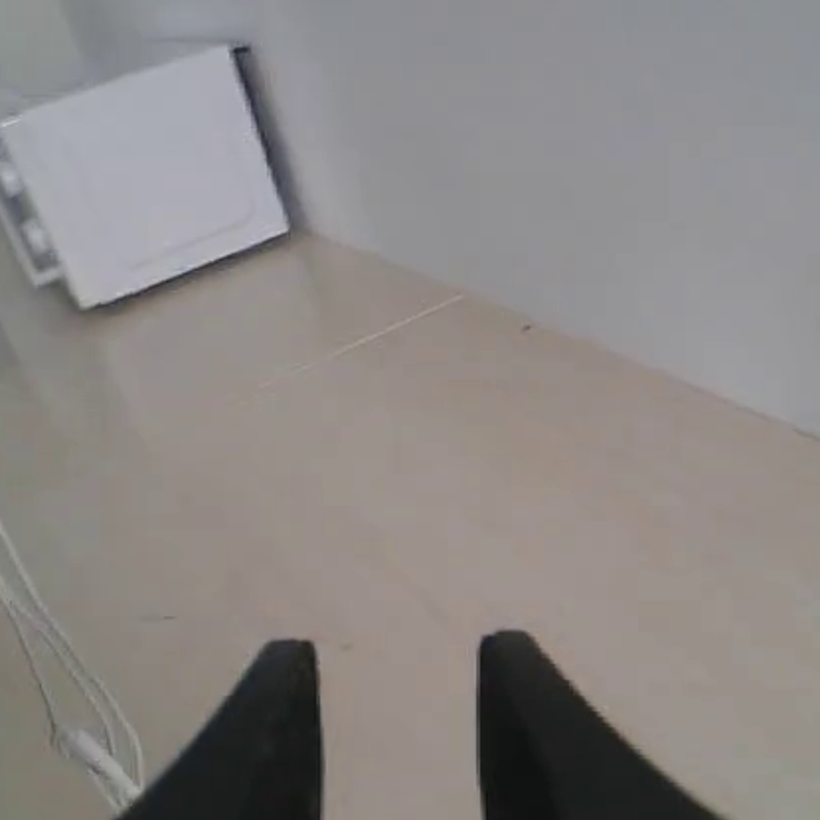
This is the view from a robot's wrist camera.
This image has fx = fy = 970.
how wide would u say the white box-like appliance at [139, 178] is
1.0ft
What's the distance to the white box-like appliance at [139, 178] from the camera position?
4.0ft
